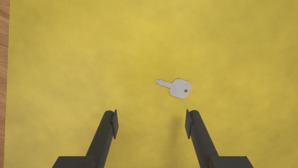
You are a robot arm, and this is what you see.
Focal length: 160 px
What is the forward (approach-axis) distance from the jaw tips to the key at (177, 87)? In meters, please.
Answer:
0.038
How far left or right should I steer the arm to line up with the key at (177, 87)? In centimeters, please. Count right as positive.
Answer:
2.9
